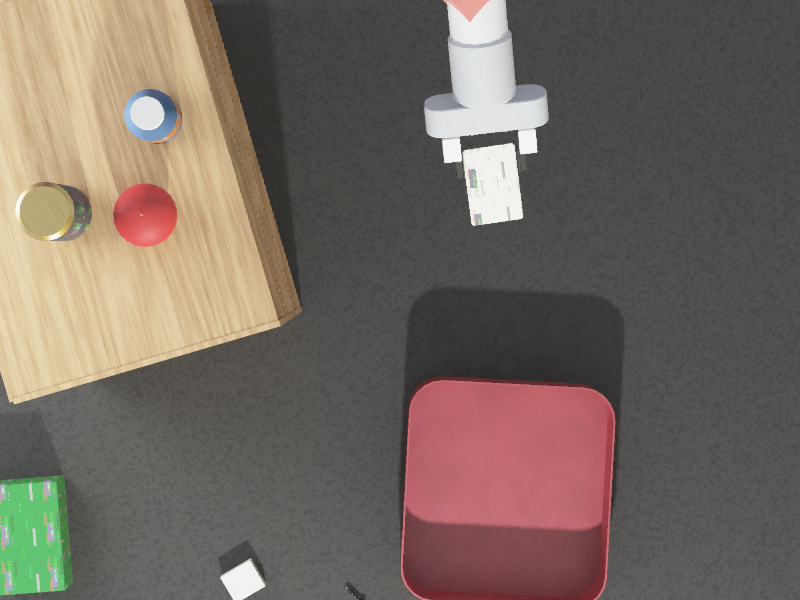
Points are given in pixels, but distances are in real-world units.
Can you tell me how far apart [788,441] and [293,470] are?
23.07 inches

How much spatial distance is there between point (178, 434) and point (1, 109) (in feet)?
2.125

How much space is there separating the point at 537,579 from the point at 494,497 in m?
0.110

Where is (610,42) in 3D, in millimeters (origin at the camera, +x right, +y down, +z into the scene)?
(248, -303, 2804)

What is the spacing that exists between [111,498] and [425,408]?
0.386 meters

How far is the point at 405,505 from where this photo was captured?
107.71 inches

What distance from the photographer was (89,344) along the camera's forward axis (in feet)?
7.484

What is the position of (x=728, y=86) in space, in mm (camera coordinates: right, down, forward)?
(387, -251, 2805)

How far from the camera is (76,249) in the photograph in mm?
2279

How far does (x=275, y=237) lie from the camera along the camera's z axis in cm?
280.3

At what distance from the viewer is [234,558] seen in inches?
110.90

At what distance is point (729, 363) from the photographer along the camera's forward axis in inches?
110.73

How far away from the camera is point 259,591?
2.818m

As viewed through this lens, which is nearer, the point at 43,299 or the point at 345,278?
the point at 43,299

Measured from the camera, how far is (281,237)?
280.8cm
